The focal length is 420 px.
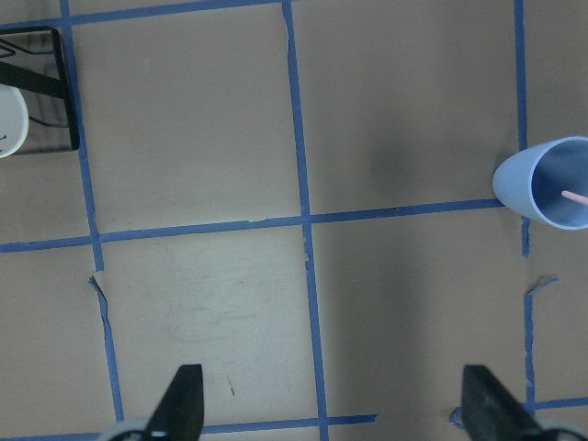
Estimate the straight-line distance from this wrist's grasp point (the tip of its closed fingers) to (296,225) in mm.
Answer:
319

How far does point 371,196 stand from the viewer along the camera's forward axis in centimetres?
46.9

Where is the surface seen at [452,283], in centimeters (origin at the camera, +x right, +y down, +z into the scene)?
(17.3, 7.1, 47.7)

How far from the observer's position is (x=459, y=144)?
18.15 inches

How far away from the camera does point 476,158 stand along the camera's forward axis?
462mm

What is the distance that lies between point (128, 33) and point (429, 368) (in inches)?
19.72

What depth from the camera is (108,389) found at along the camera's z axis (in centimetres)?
50.0

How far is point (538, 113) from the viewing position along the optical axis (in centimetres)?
45.6

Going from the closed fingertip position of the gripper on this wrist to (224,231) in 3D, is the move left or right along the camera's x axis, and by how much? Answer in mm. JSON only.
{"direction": "left", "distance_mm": 94}

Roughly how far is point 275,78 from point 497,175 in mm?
258

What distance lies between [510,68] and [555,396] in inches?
14.70

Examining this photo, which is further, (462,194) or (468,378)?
(462,194)

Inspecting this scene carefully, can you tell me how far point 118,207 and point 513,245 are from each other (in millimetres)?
443

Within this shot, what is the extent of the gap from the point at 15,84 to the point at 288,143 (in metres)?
0.259

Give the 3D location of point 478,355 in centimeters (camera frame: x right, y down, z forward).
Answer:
(20.6, 15.4, 48.4)

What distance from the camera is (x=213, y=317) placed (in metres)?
0.488

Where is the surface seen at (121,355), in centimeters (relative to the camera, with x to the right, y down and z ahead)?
(-20.6, 15.8, 49.5)

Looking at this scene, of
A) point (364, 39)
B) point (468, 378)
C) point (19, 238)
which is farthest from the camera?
point (19, 238)

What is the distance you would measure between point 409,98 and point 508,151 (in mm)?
122

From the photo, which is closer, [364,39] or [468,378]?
[468,378]

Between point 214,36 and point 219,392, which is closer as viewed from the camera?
point 214,36

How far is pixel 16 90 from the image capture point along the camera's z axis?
0.382 metres

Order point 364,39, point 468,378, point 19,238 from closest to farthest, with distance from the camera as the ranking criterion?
1. point 468,378
2. point 364,39
3. point 19,238

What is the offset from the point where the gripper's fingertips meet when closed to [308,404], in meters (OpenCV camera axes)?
(0.000, 0.157, 0.335)

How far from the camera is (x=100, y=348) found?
0.495 meters

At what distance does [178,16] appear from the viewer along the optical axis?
1.491 feet

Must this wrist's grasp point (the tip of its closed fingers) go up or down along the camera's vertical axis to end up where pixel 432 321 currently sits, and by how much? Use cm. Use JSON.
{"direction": "down", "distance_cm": 5.6}
